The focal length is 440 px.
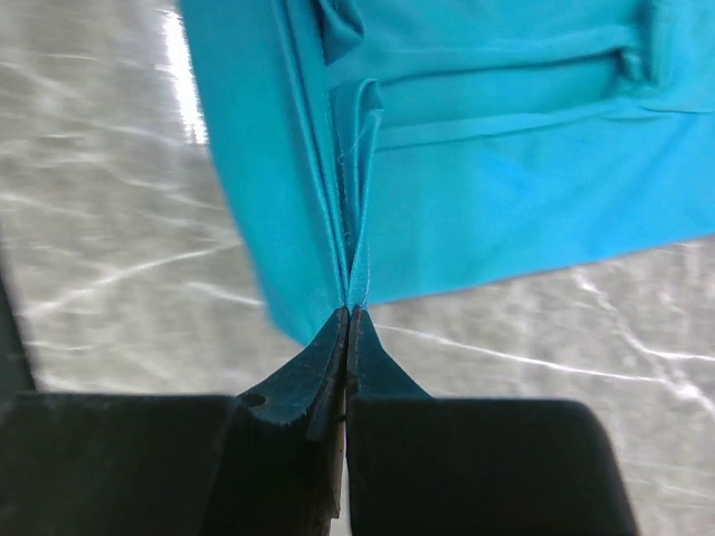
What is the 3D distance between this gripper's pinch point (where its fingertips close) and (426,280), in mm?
136

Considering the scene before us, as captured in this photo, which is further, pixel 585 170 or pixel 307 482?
pixel 585 170

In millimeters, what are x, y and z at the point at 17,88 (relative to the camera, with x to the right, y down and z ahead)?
(-193, -98, 240)

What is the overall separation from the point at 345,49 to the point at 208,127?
0.293 ft

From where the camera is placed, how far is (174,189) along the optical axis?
257 mm

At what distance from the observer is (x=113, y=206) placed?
10.09 inches

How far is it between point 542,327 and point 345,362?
0.757ft

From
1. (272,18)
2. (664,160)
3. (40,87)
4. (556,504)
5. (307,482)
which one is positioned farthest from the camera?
(664,160)

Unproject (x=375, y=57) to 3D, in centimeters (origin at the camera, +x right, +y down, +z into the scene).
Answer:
(0.5, -11.6, 24.3)

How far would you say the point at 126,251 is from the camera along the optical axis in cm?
26.2

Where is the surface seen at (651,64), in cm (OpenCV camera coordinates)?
(15.9, -11.2, 24.2)

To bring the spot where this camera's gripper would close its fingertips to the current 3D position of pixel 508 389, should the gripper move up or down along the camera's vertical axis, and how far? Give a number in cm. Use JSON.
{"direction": "down", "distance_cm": 6.7}

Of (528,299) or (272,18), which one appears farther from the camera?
(528,299)

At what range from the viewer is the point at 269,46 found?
0.722 feet

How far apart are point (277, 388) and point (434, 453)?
0.057m

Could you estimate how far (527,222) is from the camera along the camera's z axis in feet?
0.893

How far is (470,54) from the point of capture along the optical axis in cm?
24.8

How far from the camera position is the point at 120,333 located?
0.888 ft

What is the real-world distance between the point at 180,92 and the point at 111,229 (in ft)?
0.296

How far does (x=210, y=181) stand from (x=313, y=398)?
0.212 m

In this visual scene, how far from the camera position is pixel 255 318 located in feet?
0.907

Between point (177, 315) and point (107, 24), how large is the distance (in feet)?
0.553

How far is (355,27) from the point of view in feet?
0.778

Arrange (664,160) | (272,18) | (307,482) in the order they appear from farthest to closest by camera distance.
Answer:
(664,160) > (272,18) > (307,482)

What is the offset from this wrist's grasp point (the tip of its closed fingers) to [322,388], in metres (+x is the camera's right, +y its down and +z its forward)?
(-0.003, 0.005, -0.066)

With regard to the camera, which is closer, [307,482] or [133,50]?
[307,482]

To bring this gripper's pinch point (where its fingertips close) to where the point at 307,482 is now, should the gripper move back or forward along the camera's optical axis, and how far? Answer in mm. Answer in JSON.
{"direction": "back", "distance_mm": 90}
